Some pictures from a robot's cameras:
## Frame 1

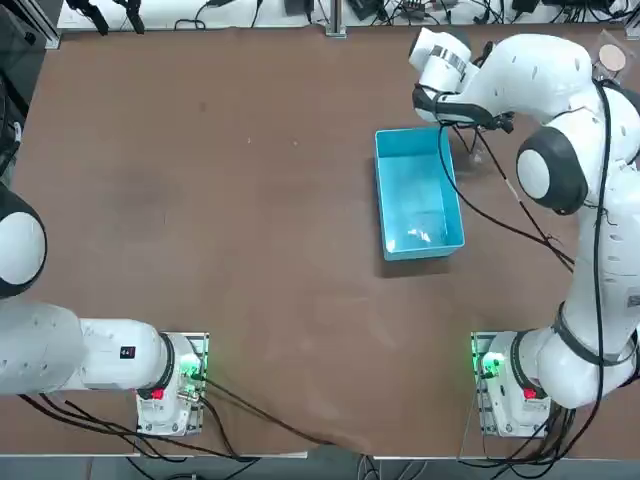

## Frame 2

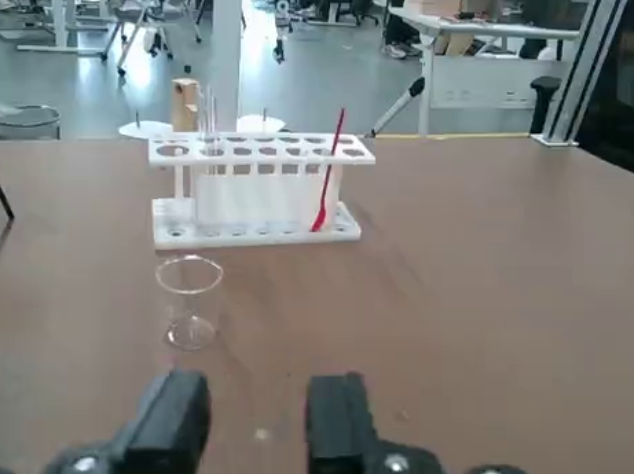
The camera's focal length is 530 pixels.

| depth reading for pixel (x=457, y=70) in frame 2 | 260.8 cm |
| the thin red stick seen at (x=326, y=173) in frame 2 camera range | 54.2 cm |
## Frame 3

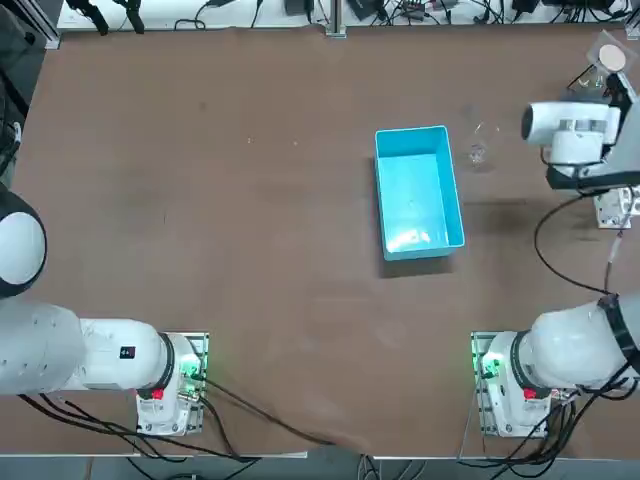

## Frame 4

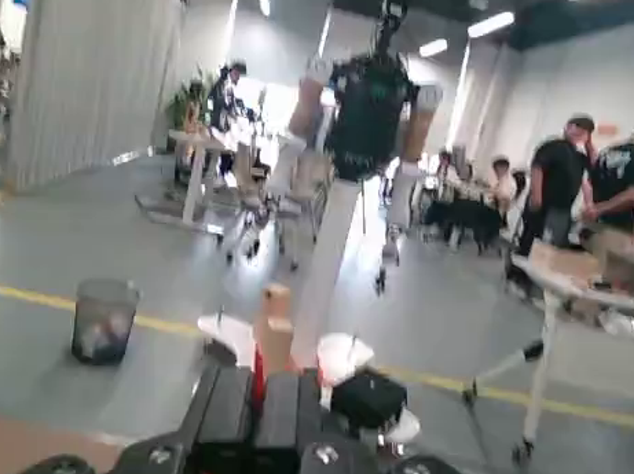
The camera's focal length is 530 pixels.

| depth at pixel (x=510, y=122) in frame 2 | 379.2 cm |
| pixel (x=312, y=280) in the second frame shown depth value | 51.3 cm |
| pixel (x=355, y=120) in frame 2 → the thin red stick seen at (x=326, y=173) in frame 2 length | 296.4 cm |
